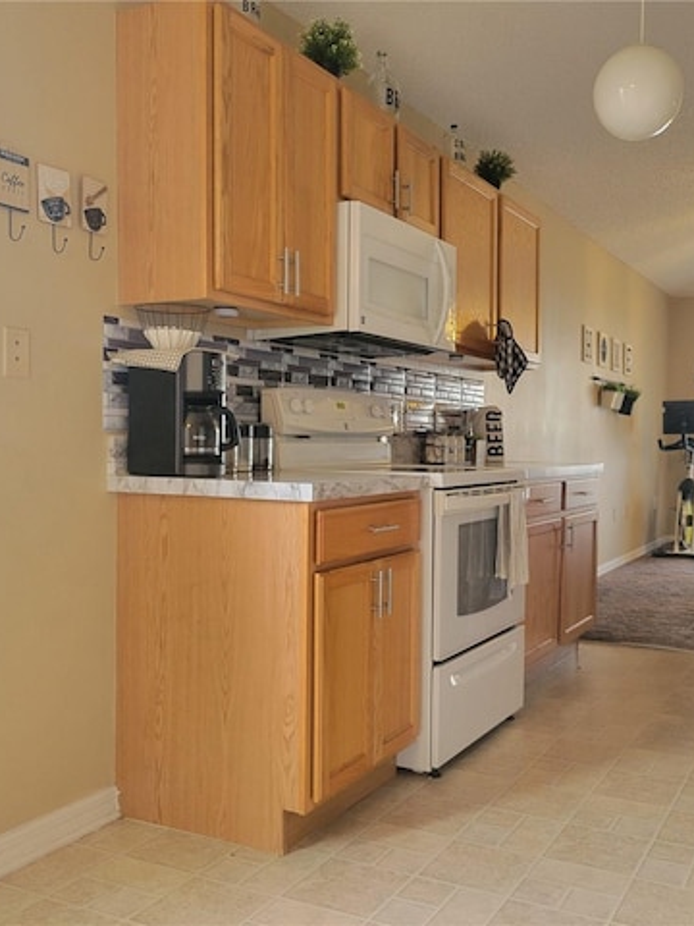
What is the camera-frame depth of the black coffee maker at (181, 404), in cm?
223.2
